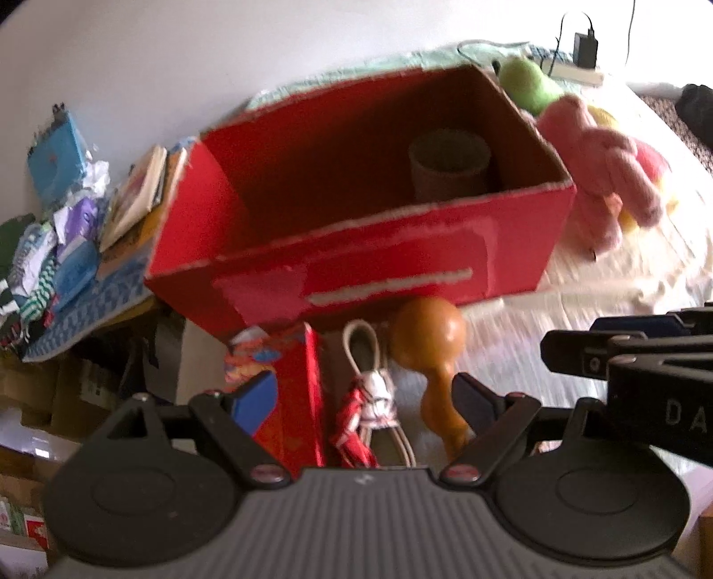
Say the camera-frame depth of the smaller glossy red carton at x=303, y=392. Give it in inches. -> roughly 8.5 in
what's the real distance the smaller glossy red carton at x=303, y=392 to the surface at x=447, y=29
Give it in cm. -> roughly 70.9 cm
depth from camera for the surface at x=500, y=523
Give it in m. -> roughly 0.044 m
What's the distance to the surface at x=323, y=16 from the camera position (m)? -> roughly 0.471 m
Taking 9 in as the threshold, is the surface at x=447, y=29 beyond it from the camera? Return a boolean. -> true
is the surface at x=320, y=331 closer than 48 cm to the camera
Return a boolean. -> true
